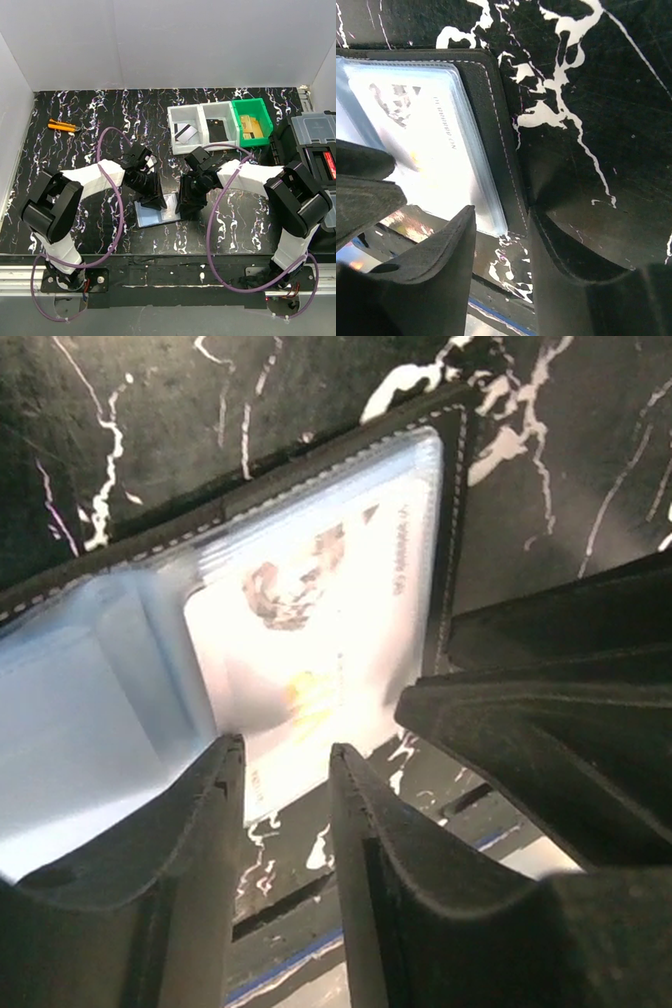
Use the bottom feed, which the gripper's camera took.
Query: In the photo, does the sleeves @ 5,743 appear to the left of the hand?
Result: Yes.
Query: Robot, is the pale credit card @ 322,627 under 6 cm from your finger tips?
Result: Yes.
